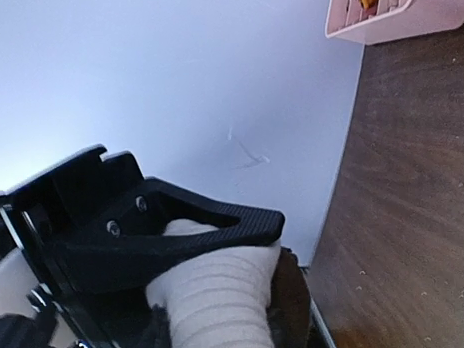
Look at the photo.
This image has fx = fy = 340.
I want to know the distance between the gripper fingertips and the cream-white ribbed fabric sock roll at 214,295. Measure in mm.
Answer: 31 mm.
